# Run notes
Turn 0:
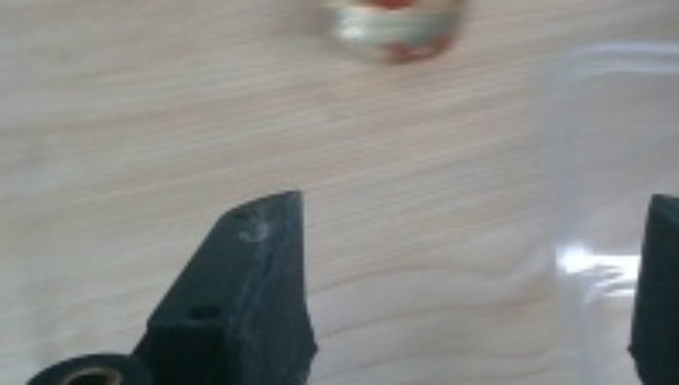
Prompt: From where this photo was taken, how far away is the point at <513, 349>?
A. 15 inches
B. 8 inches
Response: B

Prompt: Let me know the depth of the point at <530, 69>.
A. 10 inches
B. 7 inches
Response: A

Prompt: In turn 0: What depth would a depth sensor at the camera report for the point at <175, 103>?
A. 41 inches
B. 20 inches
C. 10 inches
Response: C

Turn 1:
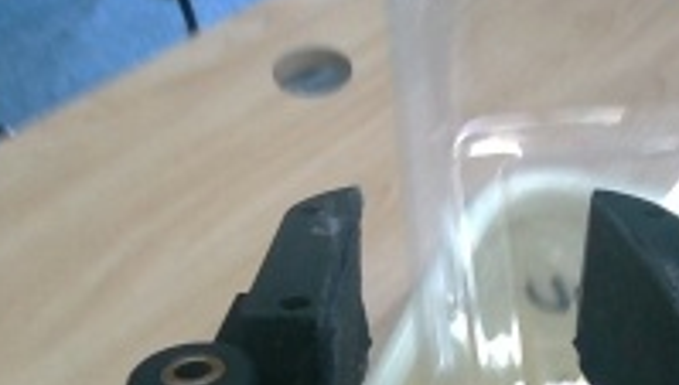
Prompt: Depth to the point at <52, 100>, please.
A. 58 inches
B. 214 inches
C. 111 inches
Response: A

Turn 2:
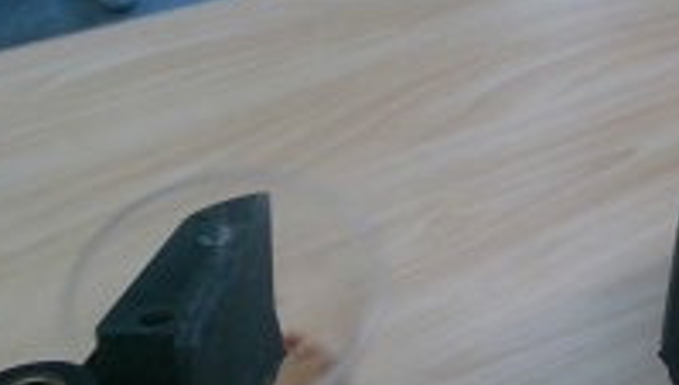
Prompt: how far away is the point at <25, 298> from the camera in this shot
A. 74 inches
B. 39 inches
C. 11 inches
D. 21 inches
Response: C

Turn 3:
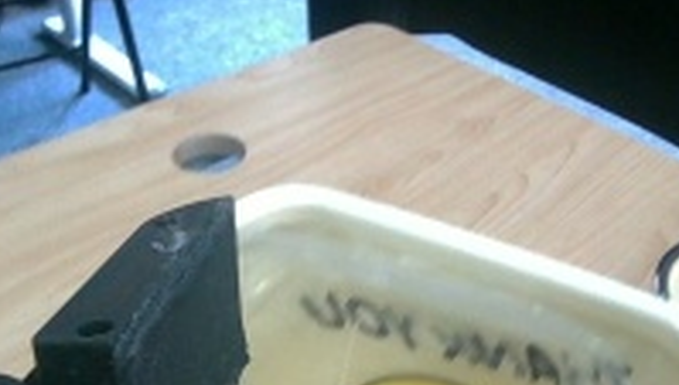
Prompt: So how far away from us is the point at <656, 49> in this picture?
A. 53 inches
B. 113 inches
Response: A

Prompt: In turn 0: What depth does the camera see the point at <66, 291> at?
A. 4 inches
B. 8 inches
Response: B

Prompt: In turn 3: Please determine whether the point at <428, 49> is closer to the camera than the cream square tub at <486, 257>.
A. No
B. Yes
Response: A

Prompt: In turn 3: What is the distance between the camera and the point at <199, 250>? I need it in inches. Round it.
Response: 3 inches.

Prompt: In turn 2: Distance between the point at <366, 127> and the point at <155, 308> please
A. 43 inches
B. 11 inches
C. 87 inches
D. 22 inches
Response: B

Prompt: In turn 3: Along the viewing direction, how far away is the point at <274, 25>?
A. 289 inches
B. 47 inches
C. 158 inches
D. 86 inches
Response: D

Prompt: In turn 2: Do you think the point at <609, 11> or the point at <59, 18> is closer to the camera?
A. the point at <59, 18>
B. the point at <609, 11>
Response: B

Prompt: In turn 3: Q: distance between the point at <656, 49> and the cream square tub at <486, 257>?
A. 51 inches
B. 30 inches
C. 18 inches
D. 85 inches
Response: A

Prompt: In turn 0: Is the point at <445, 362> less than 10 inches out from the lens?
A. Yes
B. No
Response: A

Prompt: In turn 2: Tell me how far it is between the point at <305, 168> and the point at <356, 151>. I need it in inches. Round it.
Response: 1 inch.

